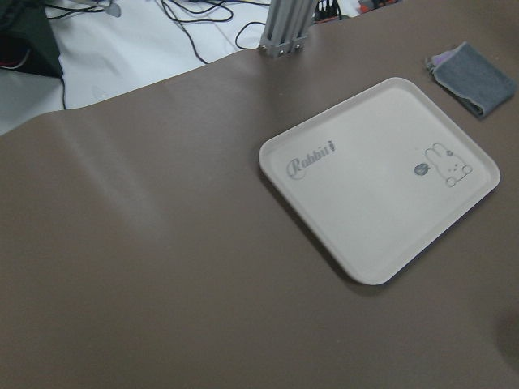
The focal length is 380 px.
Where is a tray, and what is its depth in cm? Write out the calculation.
Position in the image: (379, 172)
Opposite edges: (327, 110), (437, 237)
Size in pixels = √((437 − 327)² + (237 − 110)²) = 168 px
Real size ≈ 22.3 cm
Depth = focal length × real size ÷ size in pixels = 380 × 22.3 ÷ 168 = 50.4 cm
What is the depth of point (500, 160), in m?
0.570
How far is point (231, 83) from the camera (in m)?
0.528
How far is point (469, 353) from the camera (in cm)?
42.1
